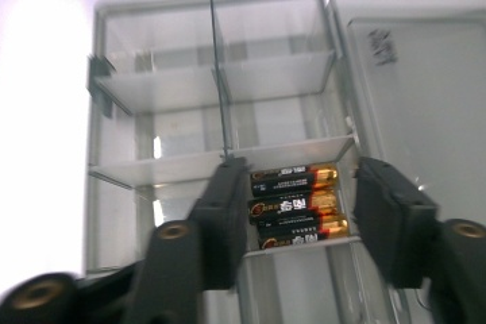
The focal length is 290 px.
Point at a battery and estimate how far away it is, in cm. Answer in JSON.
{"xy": [303, 178], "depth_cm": 16.5}
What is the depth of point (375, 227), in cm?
8.5
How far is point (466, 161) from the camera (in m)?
0.184
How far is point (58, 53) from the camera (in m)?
0.204
